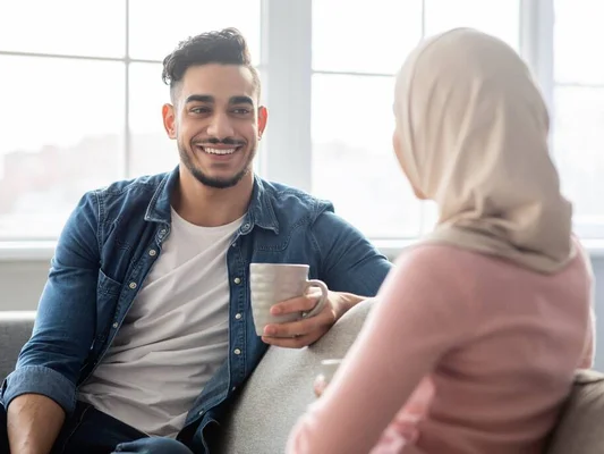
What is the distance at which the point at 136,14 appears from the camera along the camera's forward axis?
3113 millimetres

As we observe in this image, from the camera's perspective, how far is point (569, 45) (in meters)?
3.67

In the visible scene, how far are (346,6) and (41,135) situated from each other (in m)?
1.18

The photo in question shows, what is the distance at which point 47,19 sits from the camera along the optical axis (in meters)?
3.03

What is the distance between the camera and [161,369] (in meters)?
2.07

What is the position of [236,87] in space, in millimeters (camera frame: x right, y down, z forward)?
(-161, -339, 2283)

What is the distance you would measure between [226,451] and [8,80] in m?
1.60

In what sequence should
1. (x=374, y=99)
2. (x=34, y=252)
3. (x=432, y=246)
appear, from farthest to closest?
(x=374, y=99) > (x=34, y=252) > (x=432, y=246)

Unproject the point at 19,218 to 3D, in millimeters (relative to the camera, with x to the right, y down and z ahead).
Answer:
(-918, -28, 3039)

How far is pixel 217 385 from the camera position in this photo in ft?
6.57

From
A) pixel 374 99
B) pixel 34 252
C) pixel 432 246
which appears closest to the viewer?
pixel 432 246

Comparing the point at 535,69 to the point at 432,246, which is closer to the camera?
the point at 432,246

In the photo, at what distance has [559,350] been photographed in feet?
3.52

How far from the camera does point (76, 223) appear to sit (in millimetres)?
2211

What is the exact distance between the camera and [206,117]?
228cm

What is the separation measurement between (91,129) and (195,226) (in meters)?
1.03

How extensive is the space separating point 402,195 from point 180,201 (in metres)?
1.41

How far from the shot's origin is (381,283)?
2115mm

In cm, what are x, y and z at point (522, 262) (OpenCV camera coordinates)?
(24, 4, 102)

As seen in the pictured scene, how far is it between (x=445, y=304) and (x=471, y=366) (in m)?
0.10

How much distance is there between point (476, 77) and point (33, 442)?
1.30m

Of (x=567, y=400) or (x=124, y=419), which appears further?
(x=124, y=419)
